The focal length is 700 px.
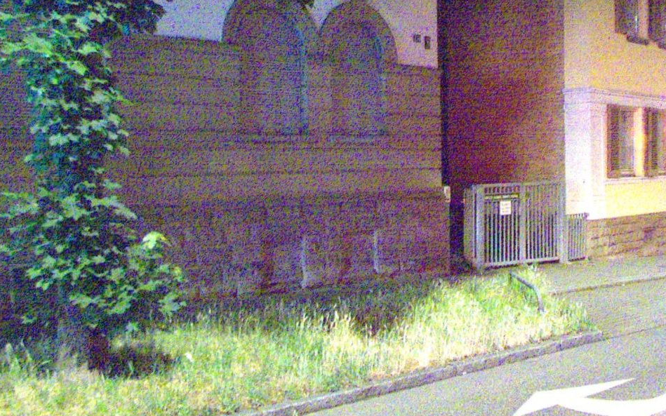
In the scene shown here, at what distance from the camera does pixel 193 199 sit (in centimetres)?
855

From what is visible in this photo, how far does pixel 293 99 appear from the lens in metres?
9.68

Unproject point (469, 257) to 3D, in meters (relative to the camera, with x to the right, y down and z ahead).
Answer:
(2.52, 0.88, 12.81)

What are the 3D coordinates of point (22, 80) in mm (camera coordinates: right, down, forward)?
(-2089, -831, 4673)

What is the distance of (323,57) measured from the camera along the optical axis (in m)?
9.77

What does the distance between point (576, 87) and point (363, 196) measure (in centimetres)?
690

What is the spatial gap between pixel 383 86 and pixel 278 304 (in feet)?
12.8

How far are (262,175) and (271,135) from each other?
531 mm

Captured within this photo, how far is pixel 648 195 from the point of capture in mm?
16201

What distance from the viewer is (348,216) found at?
10.1m

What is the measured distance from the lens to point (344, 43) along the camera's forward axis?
10.3 m

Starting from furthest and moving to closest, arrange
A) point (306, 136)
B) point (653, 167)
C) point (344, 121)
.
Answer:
point (653, 167)
point (344, 121)
point (306, 136)

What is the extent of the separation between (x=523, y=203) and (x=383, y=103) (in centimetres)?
645

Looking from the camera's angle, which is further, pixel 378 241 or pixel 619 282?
pixel 619 282

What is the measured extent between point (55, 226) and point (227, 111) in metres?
4.25

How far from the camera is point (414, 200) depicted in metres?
11.0

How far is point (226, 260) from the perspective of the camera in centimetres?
878

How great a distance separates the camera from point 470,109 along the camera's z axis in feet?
55.8

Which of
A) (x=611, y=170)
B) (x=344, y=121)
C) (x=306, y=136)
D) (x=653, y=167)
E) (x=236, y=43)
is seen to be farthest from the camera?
(x=653, y=167)

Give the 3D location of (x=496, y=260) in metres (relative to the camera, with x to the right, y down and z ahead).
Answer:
(2.95, 0.91, 12.60)

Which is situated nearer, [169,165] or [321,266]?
[169,165]

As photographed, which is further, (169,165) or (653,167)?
(653,167)

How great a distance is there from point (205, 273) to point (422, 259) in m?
3.86
